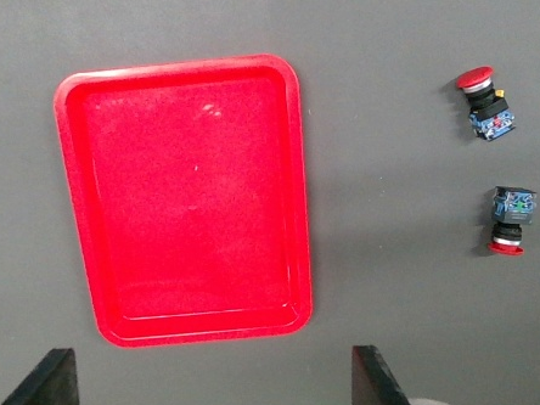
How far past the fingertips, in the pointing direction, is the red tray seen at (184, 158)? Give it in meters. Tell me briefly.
Around 0.388 m to go.
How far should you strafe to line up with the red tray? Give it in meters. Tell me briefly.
Around 0.061 m left.
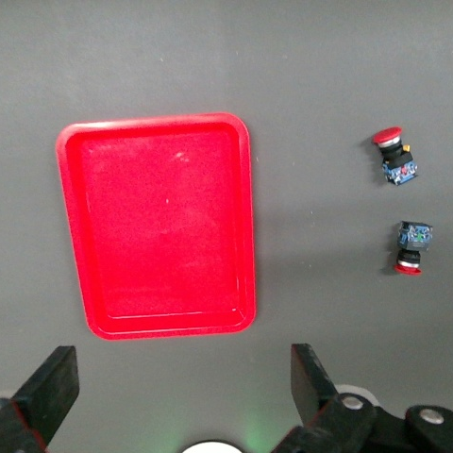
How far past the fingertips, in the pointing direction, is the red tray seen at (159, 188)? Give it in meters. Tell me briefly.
Around 0.382 m to go.
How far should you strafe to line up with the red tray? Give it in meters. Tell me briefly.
Around 0.063 m left.
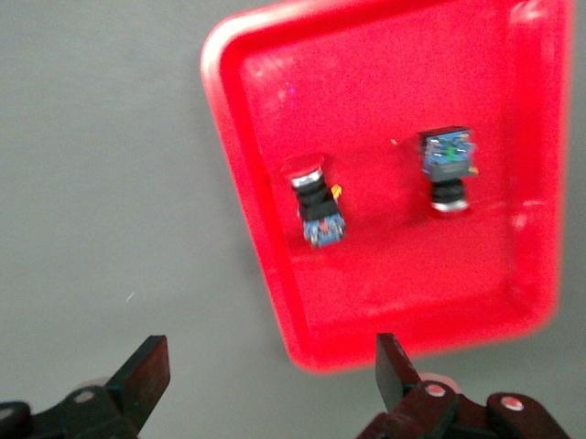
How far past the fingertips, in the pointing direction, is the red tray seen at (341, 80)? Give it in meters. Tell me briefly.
Around 0.129 m to go.
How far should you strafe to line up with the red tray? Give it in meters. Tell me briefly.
Around 0.046 m right.
